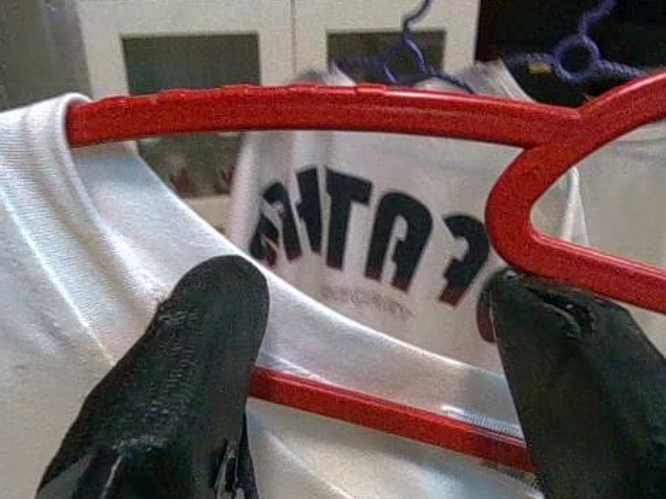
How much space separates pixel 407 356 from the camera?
132mm

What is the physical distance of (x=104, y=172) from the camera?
0.144 metres

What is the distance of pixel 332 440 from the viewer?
5.40 inches

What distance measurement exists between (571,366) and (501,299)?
0.035 m

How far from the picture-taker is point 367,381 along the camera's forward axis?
129 mm

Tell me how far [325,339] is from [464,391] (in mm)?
34

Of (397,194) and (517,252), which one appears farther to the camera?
(397,194)

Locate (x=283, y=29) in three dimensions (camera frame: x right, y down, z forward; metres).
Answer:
(-0.079, -0.360, 0.928)

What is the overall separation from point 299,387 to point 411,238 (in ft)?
1.447

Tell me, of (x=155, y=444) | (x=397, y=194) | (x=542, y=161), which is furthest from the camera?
(x=397, y=194)

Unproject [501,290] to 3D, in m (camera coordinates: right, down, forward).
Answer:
(0.033, 0.008, 0.110)

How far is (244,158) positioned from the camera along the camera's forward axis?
0.621 m

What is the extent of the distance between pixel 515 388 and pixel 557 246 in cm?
3.0

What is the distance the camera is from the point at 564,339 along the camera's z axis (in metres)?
0.078

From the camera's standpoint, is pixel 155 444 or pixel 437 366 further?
pixel 437 366

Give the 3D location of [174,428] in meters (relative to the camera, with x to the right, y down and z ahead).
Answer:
(-0.017, 0.019, 0.061)

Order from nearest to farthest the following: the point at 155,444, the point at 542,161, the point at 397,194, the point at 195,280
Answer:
the point at 155,444 → the point at 195,280 → the point at 542,161 → the point at 397,194

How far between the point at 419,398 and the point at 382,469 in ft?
0.070

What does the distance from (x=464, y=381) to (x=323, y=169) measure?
0.470m

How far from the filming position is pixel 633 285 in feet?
0.346

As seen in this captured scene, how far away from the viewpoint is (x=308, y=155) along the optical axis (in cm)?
58.8

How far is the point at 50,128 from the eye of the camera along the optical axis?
0.455 feet

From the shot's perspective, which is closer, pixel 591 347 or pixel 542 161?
pixel 591 347
